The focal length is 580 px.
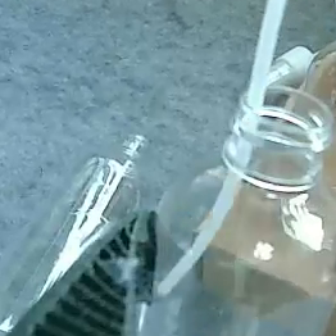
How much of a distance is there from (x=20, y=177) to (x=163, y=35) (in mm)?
138

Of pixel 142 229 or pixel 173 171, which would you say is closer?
pixel 142 229

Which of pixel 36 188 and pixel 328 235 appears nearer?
pixel 328 235

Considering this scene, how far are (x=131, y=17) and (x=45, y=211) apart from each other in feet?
0.55

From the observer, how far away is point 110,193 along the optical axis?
29.1cm

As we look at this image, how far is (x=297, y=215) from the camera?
0.10 m

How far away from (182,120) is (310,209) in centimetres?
22.4

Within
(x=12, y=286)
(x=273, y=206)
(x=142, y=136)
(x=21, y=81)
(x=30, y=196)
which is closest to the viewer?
(x=273, y=206)

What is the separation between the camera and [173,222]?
118 mm

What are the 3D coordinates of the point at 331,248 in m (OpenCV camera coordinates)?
(0.030, 0.015, 0.105)

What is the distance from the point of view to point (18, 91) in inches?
13.49

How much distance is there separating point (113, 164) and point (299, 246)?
0.21 m

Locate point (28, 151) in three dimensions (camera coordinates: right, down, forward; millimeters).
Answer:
(-69, -9, 312)

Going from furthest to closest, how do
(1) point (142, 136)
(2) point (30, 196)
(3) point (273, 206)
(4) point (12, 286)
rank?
(1) point (142, 136)
(2) point (30, 196)
(4) point (12, 286)
(3) point (273, 206)

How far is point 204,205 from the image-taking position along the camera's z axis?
11.5cm

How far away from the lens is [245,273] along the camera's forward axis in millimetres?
108

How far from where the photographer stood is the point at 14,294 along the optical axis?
0.26 m

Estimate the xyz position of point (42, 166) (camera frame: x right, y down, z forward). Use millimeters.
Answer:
(-61, -2, 304)

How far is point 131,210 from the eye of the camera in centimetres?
28.3

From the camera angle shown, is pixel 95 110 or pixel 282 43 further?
pixel 282 43

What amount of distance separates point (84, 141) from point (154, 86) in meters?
0.06

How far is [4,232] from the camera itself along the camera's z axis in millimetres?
278

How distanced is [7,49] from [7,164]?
97mm
